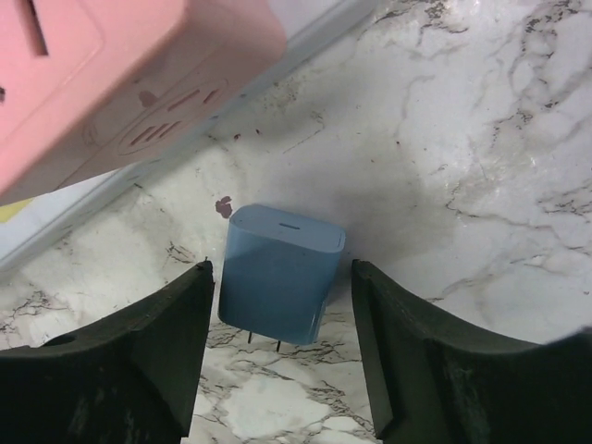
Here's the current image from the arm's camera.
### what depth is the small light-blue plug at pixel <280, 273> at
13 cm

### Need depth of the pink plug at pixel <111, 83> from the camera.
5 cm

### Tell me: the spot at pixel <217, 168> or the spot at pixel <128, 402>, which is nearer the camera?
the spot at pixel <128, 402>

